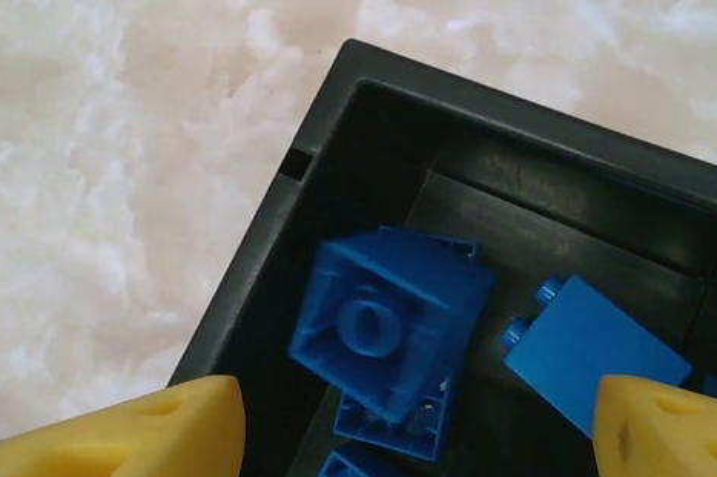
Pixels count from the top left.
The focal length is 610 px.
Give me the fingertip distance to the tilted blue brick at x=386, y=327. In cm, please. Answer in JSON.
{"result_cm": 6.9}
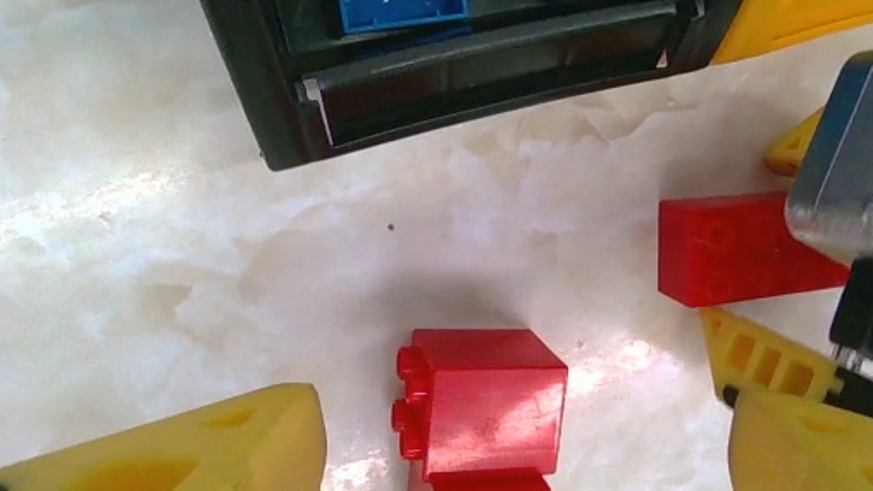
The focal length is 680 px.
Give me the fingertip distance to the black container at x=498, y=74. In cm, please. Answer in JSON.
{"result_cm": 9.4}
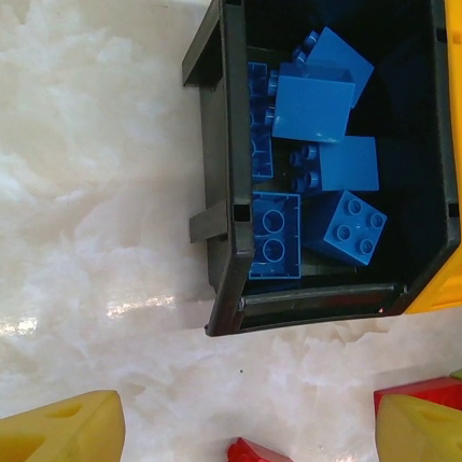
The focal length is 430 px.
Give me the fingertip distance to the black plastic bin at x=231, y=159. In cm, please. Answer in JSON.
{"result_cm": 10.7}
